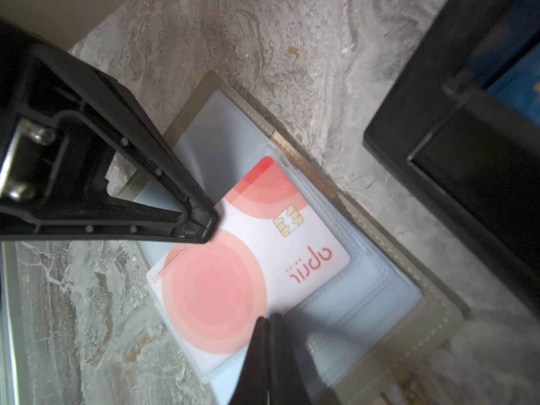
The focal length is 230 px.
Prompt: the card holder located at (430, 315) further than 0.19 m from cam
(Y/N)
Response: N

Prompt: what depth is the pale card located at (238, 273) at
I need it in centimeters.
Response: 10.3 cm

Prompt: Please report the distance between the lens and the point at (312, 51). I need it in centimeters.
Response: 11.7 cm

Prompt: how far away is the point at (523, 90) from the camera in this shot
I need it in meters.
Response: 0.072 m

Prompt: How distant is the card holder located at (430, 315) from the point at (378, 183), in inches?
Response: 1.9 in

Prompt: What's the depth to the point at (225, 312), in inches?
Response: 4.1 in

